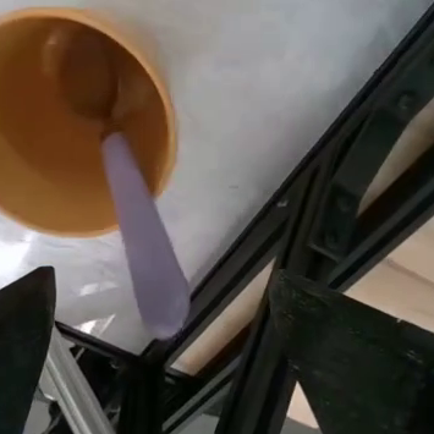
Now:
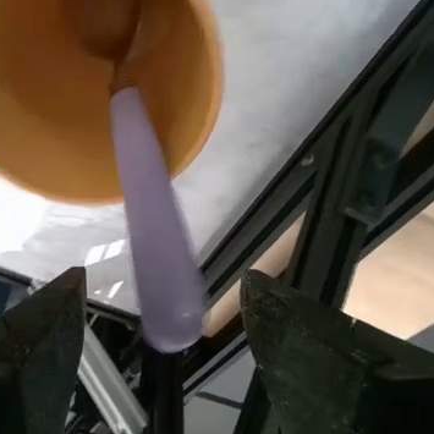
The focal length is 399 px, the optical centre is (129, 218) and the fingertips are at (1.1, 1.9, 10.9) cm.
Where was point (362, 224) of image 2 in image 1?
[329, 259]
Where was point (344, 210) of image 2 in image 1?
[311, 246]
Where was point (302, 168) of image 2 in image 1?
[278, 209]
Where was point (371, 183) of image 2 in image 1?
[335, 223]
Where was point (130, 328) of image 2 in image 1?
[114, 366]
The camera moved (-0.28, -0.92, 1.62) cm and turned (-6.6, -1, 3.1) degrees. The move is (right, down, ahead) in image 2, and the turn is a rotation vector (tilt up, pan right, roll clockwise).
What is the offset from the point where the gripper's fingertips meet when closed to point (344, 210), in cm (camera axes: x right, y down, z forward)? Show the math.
In image 1: (311, 246)
Lens distortion: small
With the camera's turn undone = (311, 246) rotated by (6.6, 1, -3.1) degrees = (319, 190)
Shift in x = 319 - 344 = -25 px
Pixels from centre = 319 - 129 = 190 px
Depth = (focal length * move right - pixels from centre * move ahead) / shift = (399 * (-0.28) - 190 * 1.62) / (-25) = (-111.72 - 307.8) / (-25) = -419.52 / (-25) = 16.8 cm
Right of the camera = (x - centre x) * depth / focal length = (344 - 129) * 16.8 / 399 = 9.1 cm
Down from the camera = (y - centre y) * depth / focal length = (210 - 218) * 16.8 / 399 = -0.3 cm
Offset = (right, down, depth) - fingertips = (9.1, -0.3, 16.8) - (1.1, 1.9, 10.9) = (8.0, -2.2, 5.9) cm
Between the fingers? no
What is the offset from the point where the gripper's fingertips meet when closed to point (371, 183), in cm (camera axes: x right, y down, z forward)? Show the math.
In image 1: (335, 223)
Lens distortion: small
With the camera's turn undone = (335, 223) rotated by (6.6, 1, -3.1) degrees = (344, 165)
Shift in x = 344 - 371 = -27 px
Pixels from centre = 344 - 129 = 215 px
Depth = (focal length * move right - pixels from centre * move ahead) / shift = (399 * (-0.28) - 215 * 1.62) / (-27) = (-111.72 - 348.3) / (-27) = -460.02 / (-27) = 17.0 cm
Right of the camera = (x - centre x) * depth / focal length = (371 - 129) * 17.0 / 399 = 10.3 cm
Down from the camera = (y - centre y) * depth / focal length = (183 - 218) * 17.0 / 399 = -1.5 cm
Offset = (right, down, depth) - fingertips = (10.3, -1.5, 17.0) - (1.1, 1.9, 10.9) = (9.2, -3.4, 6.1) cm
Between the fingers? no
